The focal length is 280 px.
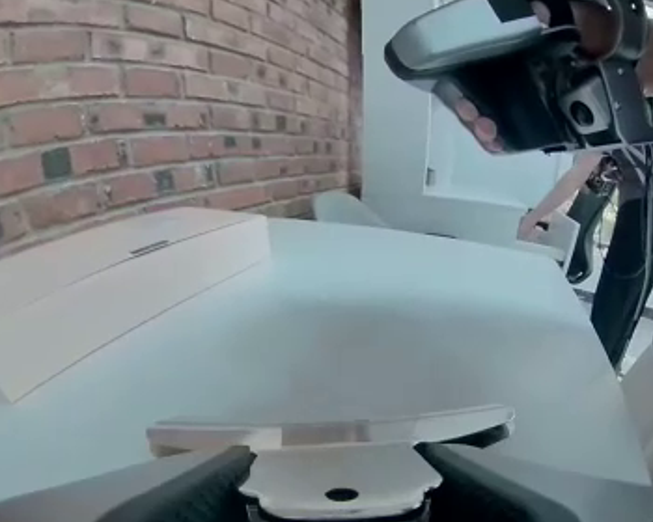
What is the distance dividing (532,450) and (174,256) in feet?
1.078

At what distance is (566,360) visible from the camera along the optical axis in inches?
6.86

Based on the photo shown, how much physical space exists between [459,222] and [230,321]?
39.33 inches

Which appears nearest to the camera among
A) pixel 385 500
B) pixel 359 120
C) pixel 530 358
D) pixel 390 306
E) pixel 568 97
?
pixel 385 500

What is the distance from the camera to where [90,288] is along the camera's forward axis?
0.648ft

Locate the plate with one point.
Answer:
(463, 427)

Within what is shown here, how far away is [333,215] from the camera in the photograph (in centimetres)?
85.0

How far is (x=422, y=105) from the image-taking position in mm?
964

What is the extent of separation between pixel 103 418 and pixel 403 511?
18.4 cm

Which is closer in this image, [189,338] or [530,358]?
[530,358]

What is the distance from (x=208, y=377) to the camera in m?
0.177

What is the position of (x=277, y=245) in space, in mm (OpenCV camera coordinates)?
(-81, -27, 470)

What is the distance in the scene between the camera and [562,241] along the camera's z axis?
35.02 inches

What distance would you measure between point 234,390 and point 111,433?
0.082m

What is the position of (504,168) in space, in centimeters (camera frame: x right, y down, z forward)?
(126.1, -70.6, 183.6)

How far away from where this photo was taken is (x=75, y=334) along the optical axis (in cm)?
18.5

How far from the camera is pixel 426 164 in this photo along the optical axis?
1.028 metres

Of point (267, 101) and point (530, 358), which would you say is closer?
point (530, 358)
